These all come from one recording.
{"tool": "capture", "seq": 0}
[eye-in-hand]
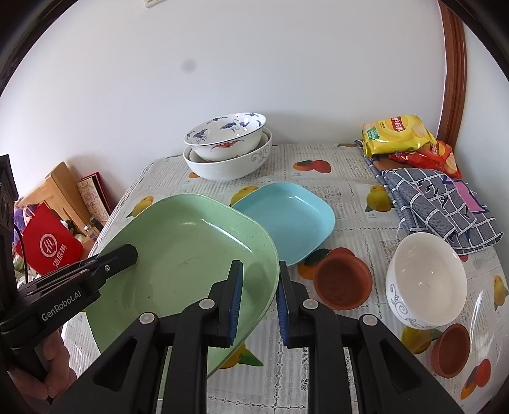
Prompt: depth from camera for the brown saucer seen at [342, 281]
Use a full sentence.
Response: In camera coordinates, the brown saucer seen at [342, 281] has a depth of 21.4 centimetres.

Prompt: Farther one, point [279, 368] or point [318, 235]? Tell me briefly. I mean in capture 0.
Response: For point [279, 368] versus point [318, 235], the deeper object is point [318, 235].

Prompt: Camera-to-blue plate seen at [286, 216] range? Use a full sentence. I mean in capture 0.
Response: Along the camera's viewing axis, the blue plate seen at [286, 216] is 31.0 centimetres out.

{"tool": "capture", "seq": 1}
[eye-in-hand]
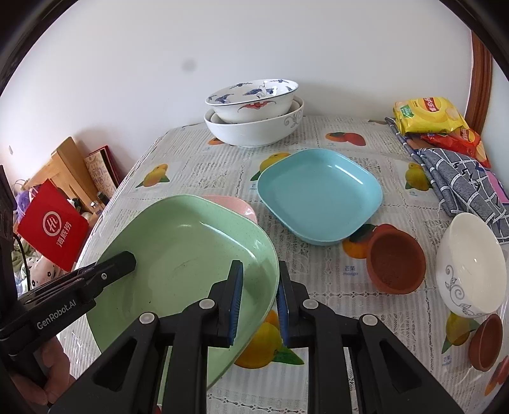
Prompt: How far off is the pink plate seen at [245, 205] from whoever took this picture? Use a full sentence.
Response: The depth of the pink plate seen at [245, 205] is 22.3 centimetres.

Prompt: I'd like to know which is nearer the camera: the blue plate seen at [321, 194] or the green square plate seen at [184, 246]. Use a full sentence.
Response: Comparing the blue plate seen at [321, 194] with the green square plate seen at [184, 246], the nearer to the camera is the green square plate.

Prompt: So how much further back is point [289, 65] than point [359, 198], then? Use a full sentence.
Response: In this image, point [289, 65] is behind point [359, 198] by roughly 12.0 centimetres.

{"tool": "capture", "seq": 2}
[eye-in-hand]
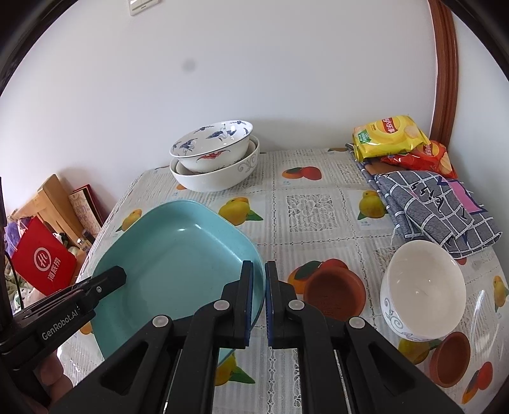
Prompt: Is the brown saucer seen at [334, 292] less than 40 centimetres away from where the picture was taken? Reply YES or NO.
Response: YES.

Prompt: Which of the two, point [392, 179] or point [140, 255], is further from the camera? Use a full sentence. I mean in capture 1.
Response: Of the two, point [392, 179] and point [140, 255], the farther is point [392, 179].

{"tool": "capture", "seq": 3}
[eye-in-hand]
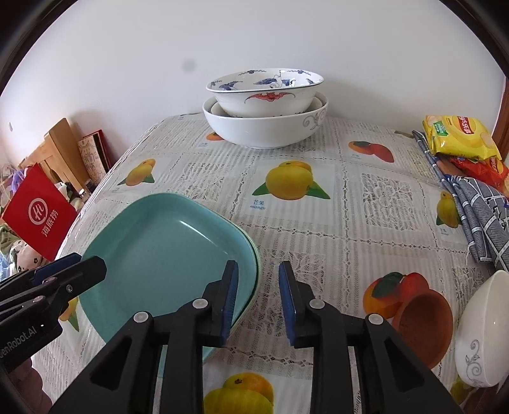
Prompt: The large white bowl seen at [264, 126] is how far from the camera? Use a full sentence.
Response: Seen from the camera, the large white bowl seen at [264, 126] lies at a depth of 22.0 centimetres.

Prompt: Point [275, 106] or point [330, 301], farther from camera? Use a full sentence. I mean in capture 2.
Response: Between point [275, 106] and point [330, 301], the more distant from the lens is point [275, 106].

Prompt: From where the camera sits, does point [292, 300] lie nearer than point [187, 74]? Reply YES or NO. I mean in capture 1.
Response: YES.

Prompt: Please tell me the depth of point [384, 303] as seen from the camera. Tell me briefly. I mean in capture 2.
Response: Measured from the camera, point [384, 303] is 15.7 centimetres away.

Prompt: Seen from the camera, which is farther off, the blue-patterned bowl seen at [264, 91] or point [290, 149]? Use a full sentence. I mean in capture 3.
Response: Of the pair the blue-patterned bowl seen at [264, 91] and point [290, 149], the one farther out is point [290, 149].

